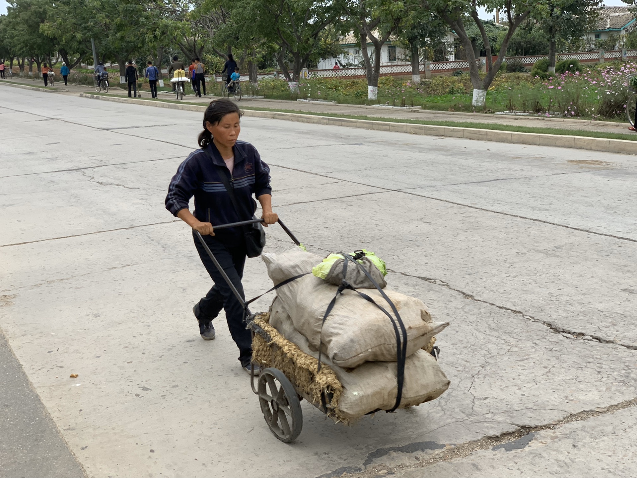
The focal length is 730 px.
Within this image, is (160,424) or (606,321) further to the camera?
(606,321)

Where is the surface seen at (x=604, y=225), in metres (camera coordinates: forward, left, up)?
(7.68, -3.03, 0.14)

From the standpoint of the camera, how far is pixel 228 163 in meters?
4.22

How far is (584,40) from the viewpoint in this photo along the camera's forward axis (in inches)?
2783

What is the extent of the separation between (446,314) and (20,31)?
68.6 meters

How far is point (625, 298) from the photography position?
5434 mm

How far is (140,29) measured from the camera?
129 feet

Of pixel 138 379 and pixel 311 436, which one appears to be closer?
pixel 311 436

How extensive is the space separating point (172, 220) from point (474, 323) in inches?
185

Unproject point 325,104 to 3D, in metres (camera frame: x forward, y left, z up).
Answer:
(28.03, -0.28, 5.20)

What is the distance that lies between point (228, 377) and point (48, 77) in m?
52.6

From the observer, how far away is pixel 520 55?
213ft

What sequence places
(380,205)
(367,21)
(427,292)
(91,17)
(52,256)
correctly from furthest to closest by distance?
(91,17), (367,21), (380,205), (52,256), (427,292)

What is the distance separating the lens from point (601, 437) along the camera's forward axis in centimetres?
350

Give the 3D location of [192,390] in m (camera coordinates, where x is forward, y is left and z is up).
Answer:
(4.28, 0.74, -0.89)

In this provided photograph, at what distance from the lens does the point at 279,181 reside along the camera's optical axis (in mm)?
11203

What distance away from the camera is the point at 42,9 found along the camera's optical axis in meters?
60.9

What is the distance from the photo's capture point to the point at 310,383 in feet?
10.9

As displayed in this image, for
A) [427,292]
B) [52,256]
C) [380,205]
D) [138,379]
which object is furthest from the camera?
[380,205]

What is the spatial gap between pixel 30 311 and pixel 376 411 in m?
3.51

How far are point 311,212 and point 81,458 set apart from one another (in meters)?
5.57

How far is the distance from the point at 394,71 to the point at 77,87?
24.7 m

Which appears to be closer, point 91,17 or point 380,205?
point 380,205
